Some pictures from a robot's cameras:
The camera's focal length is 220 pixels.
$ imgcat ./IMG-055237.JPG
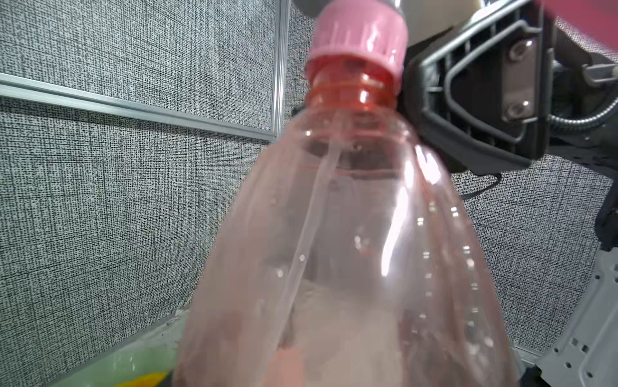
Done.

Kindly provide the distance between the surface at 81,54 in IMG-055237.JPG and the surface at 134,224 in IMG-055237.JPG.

That's roughly 29.9 cm.

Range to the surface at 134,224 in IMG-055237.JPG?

Looks like 46.7 cm.

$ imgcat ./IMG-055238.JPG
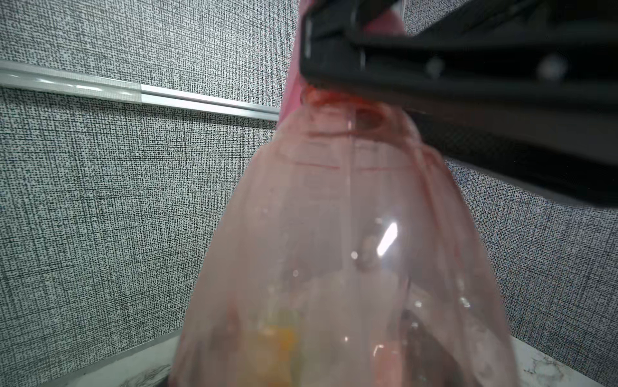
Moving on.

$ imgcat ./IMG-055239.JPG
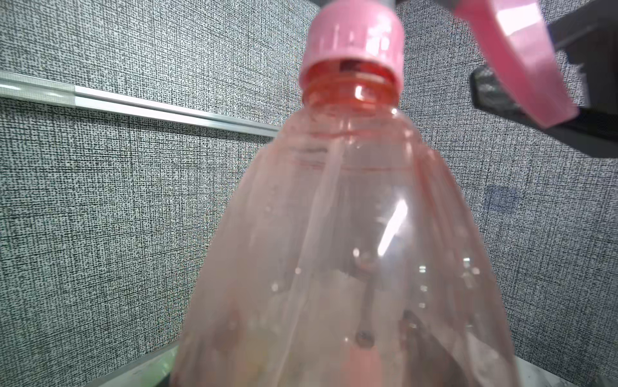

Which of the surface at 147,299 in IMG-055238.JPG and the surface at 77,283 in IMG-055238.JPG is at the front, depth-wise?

The surface at 77,283 in IMG-055238.JPG, I think.

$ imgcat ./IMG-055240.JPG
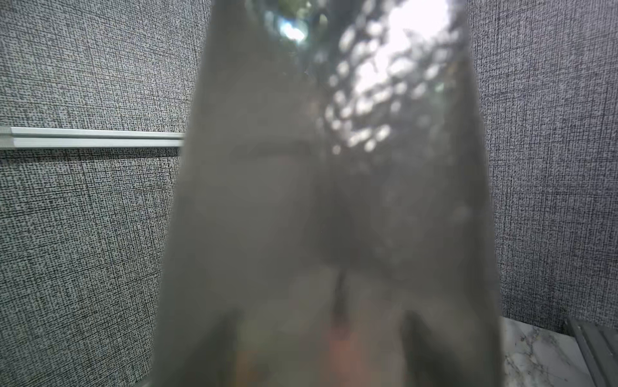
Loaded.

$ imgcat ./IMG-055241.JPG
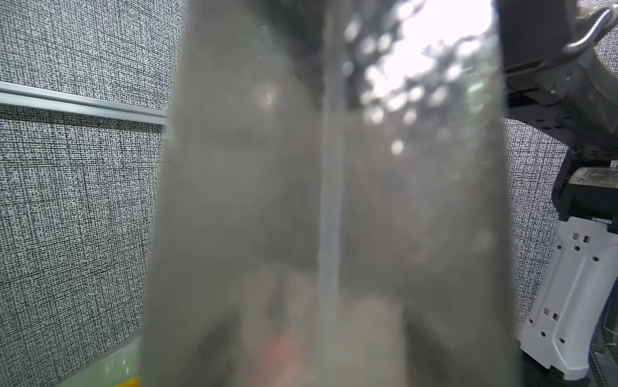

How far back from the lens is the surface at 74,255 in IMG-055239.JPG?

Maybe 35.8 cm.

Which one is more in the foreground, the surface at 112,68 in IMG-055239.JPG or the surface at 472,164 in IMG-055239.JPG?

Going with the surface at 112,68 in IMG-055239.JPG.

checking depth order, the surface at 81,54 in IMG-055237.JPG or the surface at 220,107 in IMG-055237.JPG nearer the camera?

The surface at 81,54 in IMG-055237.JPG is closer.

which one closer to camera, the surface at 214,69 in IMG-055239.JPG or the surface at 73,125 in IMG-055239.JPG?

The surface at 73,125 in IMG-055239.JPG is closer to the camera.

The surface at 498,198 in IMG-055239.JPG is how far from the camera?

Approximately 55.3 cm.

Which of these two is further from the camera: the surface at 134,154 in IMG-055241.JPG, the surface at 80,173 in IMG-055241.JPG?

I'd go with the surface at 134,154 in IMG-055241.JPG.

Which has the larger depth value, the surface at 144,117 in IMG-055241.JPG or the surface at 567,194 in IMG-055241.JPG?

The surface at 144,117 in IMG-055241.JPG, I'd say.

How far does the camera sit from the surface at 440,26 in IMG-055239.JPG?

Looks like 61.1 cm.

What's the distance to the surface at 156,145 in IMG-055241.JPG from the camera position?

Its depth is about 50.6 cm.

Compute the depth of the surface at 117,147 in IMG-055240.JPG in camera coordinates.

It's 41.1 cm away.

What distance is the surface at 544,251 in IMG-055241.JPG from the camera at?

Its depth is about 48.5 cm.

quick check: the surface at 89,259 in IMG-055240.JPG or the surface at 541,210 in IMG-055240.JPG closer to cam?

Going with the surface at 89,259 in IMG-055240.JPG.

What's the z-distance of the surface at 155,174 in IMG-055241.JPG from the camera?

About 51.2 cm.

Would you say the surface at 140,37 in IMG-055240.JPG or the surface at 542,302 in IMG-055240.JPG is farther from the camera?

That's the surface at 542,302 in IMG-055240.JPG.

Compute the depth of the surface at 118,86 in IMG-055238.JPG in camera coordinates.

About 33.9 cm.

